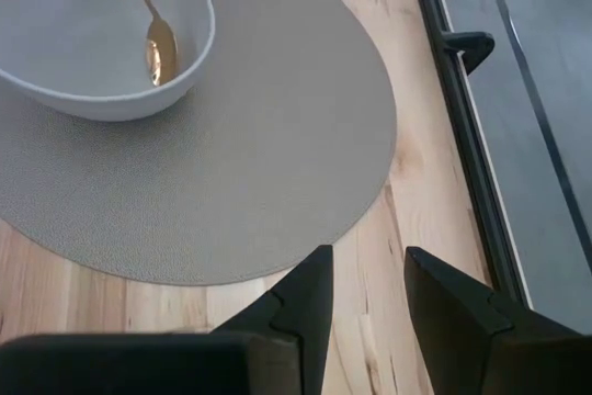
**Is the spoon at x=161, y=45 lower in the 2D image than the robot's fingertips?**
no

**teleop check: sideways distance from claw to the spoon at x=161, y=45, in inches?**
6.5 in left

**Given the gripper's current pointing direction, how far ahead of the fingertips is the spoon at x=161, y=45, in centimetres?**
24.6 cm

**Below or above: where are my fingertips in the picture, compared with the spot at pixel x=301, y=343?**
above

